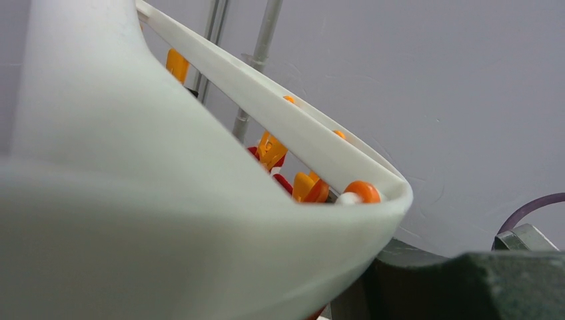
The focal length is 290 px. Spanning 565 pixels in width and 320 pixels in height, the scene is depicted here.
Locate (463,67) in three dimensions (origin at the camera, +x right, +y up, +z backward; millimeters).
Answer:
(303, 160, -490)

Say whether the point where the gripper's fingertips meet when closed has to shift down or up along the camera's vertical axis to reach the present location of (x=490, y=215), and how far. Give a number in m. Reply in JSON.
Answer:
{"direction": "down", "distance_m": 0.084}

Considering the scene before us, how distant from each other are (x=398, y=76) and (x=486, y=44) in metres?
0.140

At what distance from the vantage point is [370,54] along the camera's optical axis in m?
0.550

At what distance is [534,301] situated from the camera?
30 millimetres

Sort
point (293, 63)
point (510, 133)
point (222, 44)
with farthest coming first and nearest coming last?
point (222, 44), point (293, 63), point (510, 133)

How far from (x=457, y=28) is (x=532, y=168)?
0.888ft

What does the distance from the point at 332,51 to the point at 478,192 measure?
389 mm

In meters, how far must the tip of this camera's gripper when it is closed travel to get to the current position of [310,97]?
0.511

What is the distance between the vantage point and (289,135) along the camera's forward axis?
0.443 feet

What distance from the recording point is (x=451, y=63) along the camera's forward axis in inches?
19.53

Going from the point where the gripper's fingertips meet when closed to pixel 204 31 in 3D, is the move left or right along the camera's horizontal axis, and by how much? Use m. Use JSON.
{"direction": "left", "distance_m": 0.195}

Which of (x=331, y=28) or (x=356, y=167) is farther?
(x=331, y=28)

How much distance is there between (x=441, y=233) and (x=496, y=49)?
0.355m

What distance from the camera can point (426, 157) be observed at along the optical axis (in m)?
0.559

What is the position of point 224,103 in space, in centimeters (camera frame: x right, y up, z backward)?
(-16.2, 15.0, -74.3)

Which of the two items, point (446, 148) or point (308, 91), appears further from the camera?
point (308, 91)

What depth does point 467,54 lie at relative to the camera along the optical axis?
48.2cm

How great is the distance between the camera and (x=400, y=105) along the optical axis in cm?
55.3

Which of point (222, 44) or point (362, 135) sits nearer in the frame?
point (362, 135)

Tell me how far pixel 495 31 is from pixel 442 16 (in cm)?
8.3

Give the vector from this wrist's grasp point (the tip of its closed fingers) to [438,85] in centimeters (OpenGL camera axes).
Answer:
(27.4, 15.4, -36.6)

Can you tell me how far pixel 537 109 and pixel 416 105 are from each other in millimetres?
180

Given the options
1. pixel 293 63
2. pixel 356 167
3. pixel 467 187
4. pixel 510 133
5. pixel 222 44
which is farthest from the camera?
pixel 222 44

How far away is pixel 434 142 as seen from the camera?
1.786 feet

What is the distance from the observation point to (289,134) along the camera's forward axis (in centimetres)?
13.5

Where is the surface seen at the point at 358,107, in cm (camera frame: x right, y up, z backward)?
(14.7, 10.9, -59.0)
